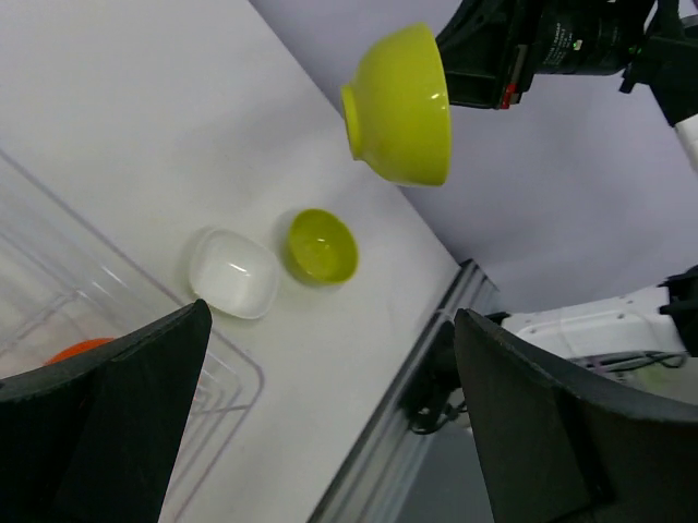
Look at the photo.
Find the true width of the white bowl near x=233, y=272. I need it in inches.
4.3in.

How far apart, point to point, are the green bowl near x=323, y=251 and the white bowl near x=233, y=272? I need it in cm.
14.1cm.

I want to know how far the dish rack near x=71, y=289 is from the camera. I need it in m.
0.421m.

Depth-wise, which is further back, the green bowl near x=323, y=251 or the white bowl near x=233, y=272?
The green bowl.

